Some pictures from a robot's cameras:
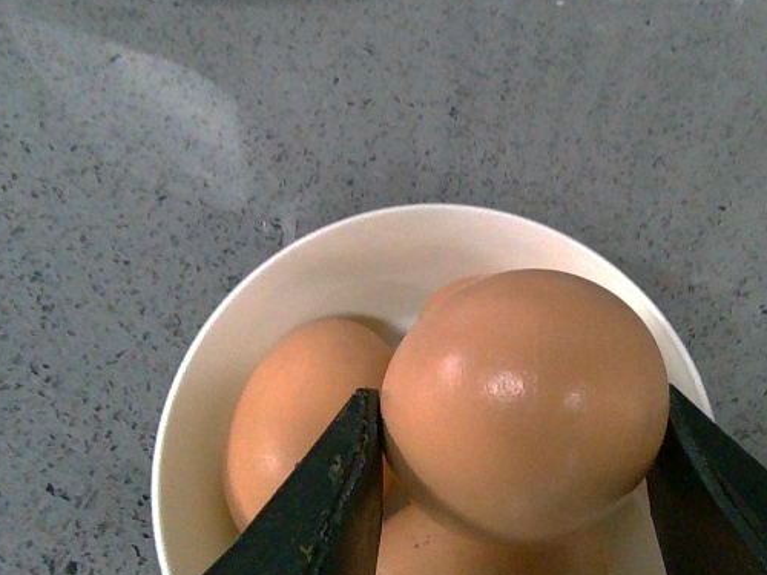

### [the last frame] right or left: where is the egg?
Right.

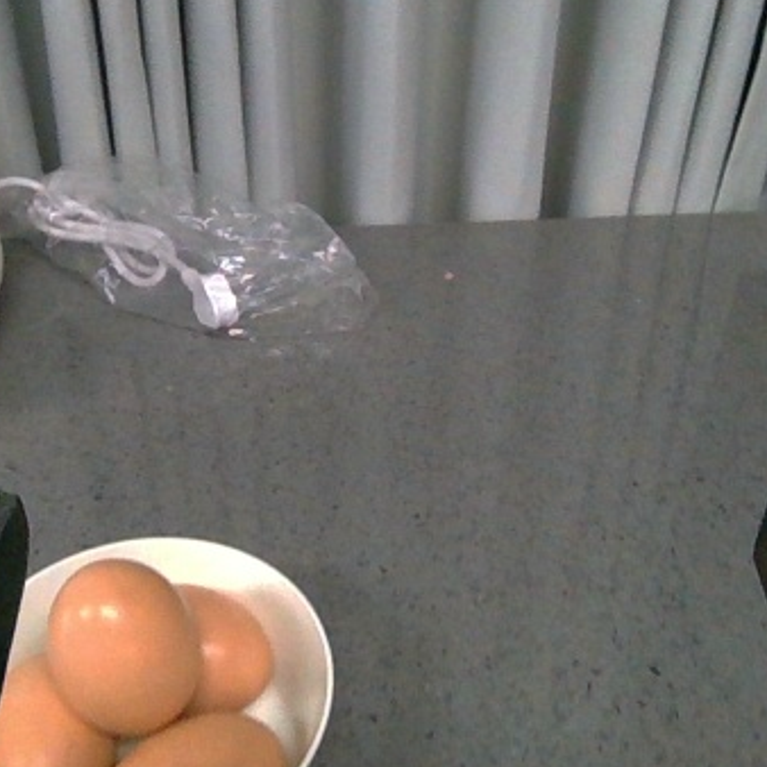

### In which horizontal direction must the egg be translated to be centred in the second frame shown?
Right.

